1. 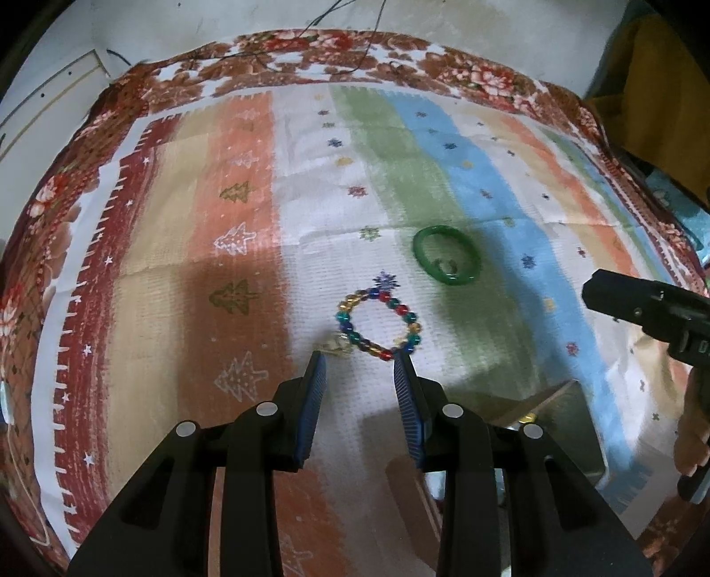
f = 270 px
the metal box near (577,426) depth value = 5.6 inches
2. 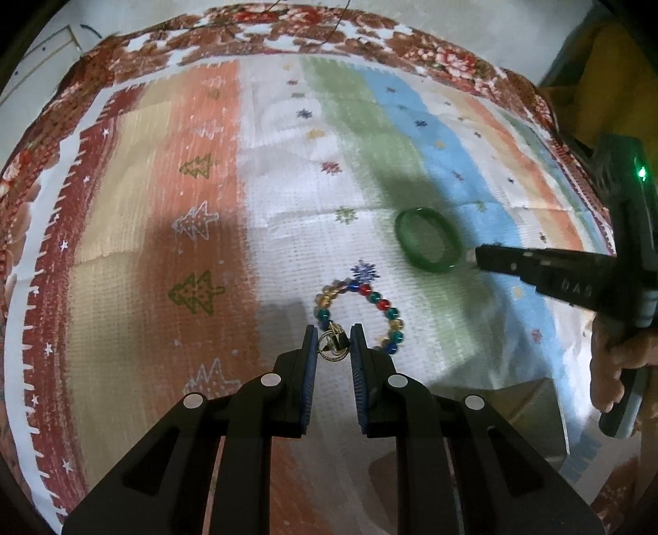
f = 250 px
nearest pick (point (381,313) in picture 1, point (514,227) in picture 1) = Point (381,313) in picture 1
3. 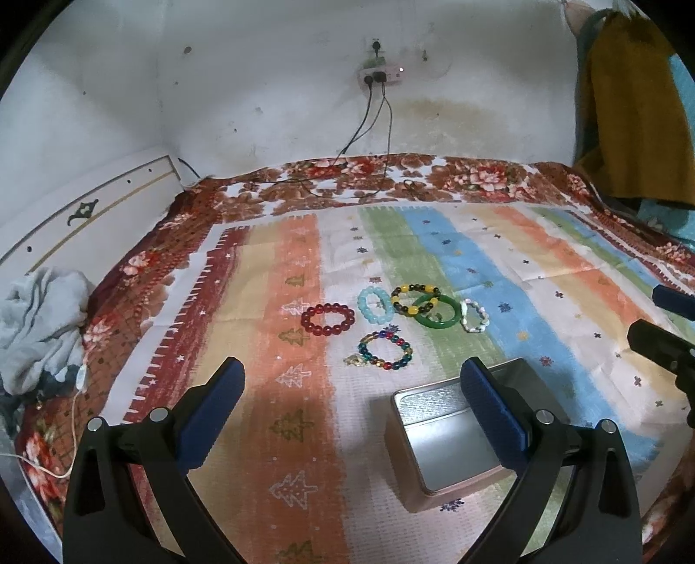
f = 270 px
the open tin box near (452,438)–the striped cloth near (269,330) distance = 10.8 inches
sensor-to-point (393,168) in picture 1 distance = 12.9 inches
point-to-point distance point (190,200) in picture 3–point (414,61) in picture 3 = 42.7 inches
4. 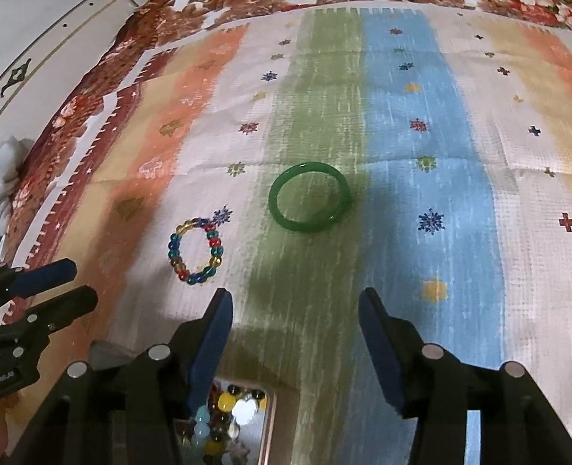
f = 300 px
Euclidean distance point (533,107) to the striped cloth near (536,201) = 5.9 inches
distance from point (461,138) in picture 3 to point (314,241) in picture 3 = 36.8 inches
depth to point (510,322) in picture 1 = 9.5 inches
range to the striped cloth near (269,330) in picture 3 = 14.4 inches
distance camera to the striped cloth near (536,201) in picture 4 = 7.7 inches
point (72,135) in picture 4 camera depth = 19.4 inches
